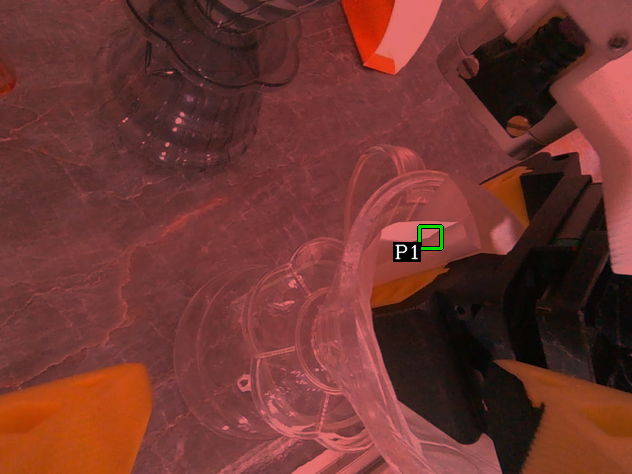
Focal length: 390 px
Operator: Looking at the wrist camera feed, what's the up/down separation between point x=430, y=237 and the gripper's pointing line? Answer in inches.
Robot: up 0.6
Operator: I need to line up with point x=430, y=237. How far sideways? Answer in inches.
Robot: right 1.5
